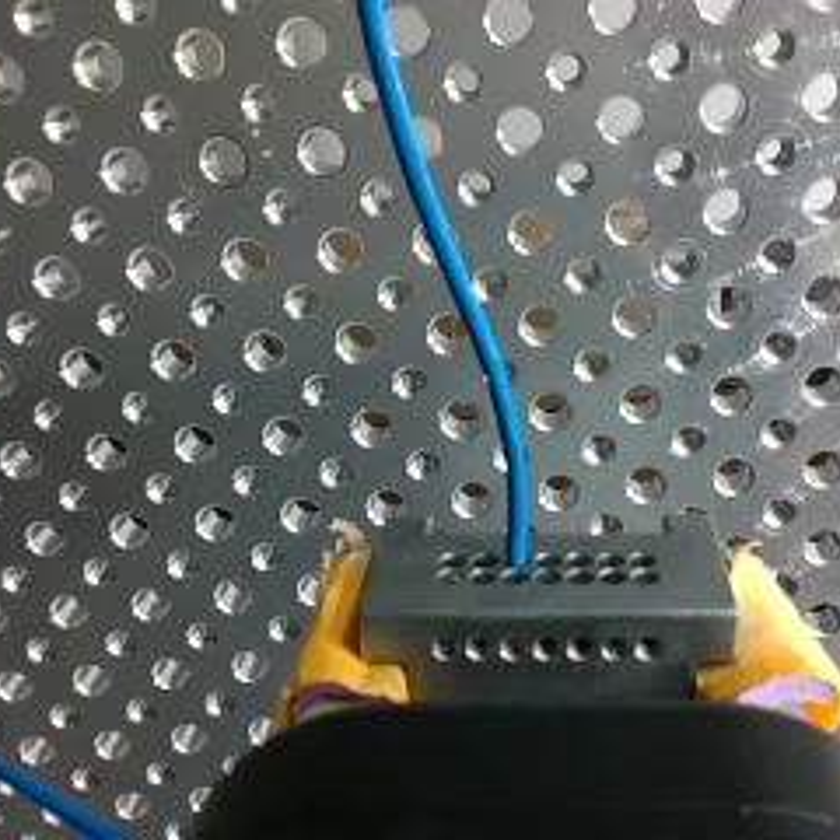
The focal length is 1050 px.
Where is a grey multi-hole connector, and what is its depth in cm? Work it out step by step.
Location: (593, 624)
Opposite edges: (361, 612), (732, 607)
Apparent size = √((732 - 361)² + (612 - 607)²) = 371 px
True size ≈ 4.3 cm
Distance = focal length · true size / apparent size = 1050 · 4.3 / 371 = 12.2 cm
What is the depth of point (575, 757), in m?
0.077
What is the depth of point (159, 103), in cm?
21.1
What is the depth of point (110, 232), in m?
0.219
